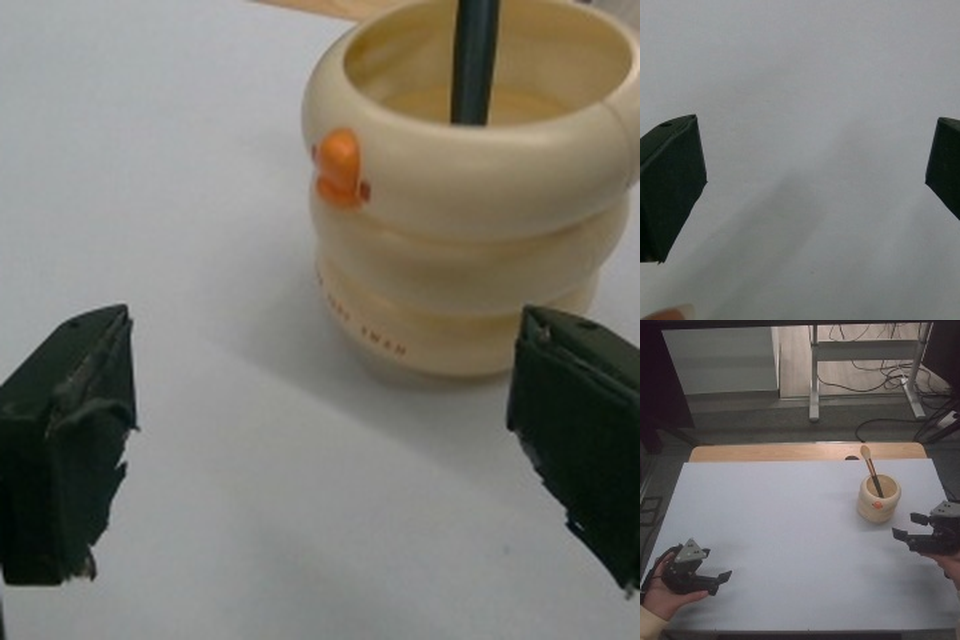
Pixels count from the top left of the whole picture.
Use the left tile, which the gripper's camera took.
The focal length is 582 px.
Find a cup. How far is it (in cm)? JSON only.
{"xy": [484, 201], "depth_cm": 14.3}
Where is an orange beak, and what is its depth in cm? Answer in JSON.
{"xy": [340, 166], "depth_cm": 15.6}
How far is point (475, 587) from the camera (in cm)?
16.7
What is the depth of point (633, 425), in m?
0.07
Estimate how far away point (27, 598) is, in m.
0.18
